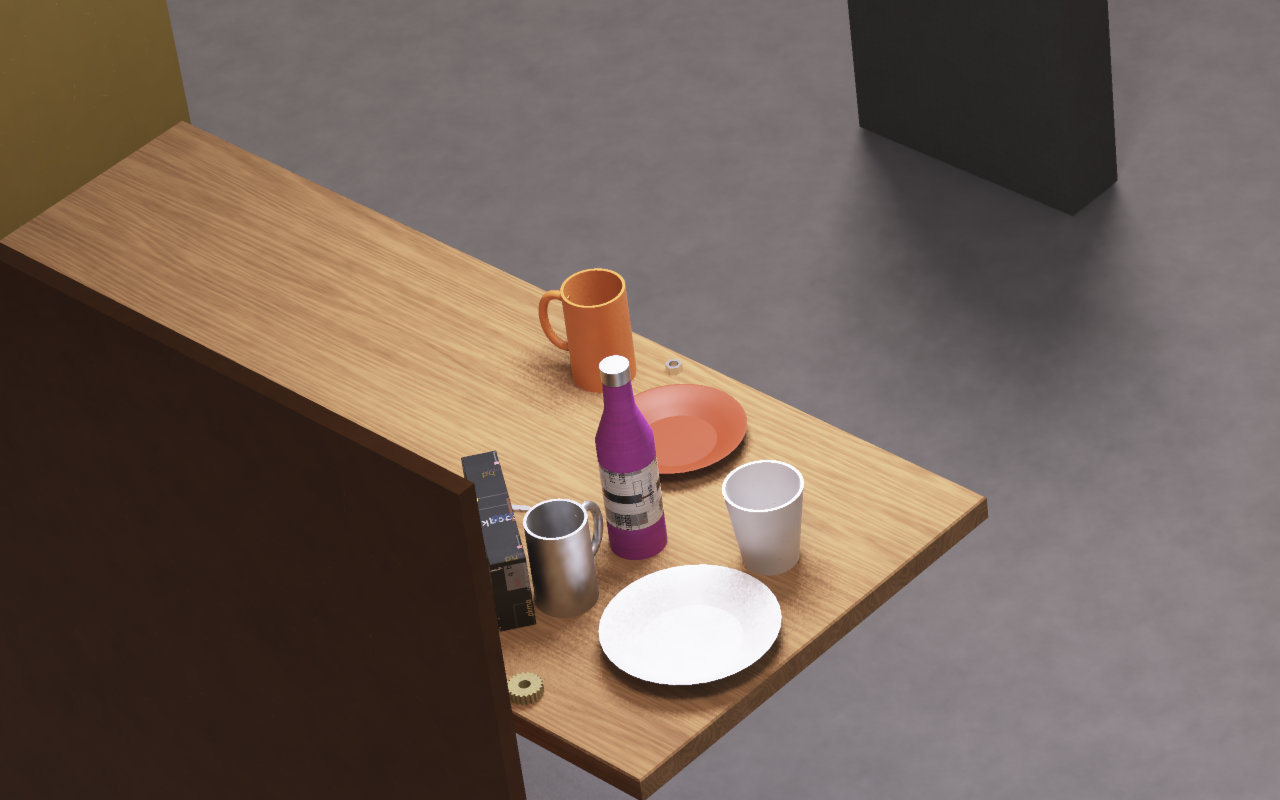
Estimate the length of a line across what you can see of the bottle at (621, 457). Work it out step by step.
True span ≈ 5.8 cm
Edge pixels: (598, 461), (655, 453)
Span in pixels = √((655 − 598)² + (461 − 453)²) = 58 px
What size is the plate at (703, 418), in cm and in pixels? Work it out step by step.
True span ≈ 9.7 cm
Edge pixels: (654, 436), (740, 406)
Span in pixels = √((740 − 654)² + (436 − 406)²) = 91 px
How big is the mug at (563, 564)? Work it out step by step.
True span ≈ 12.0 cm
Edge pixels: (563, 499), (563, 617)
Span in pixels = 617 − 499 = 118 px
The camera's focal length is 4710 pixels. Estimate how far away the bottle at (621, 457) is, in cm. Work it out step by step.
Distance = focal length × true span ÷ span in pixels = 4710 × 5.8 ÷ 58 = 471.0 cm
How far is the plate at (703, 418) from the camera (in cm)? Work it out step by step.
Distance = focal length × true span ÷ span in pixels = 4710 × 9.7 ÷ 91 = 502.1 cm
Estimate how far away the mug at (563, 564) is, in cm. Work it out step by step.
Distance = focal length × true span ÷ span in pixels = 4710 × 12.0 ÷ 118 = 479.0 cm
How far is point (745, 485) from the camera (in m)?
4.806
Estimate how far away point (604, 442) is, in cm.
476.4
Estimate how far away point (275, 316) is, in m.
5.248
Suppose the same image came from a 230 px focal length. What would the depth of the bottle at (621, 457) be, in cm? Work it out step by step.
Distance = focal length × true span ÷ span in pixels = 230 × 5.8 ÷ 58 = 23.0 cm
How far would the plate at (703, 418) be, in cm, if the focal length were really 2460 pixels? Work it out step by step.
Distance = focal length × true span ÷ span in pixels = 2460 × 9.7 ÷ 91 = 262.2 cm
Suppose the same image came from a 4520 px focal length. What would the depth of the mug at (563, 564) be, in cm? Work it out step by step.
Distance = focal length × true span ÷ span in pixels = 4520 × 12.0 ÷ 118 = 459.7 cm
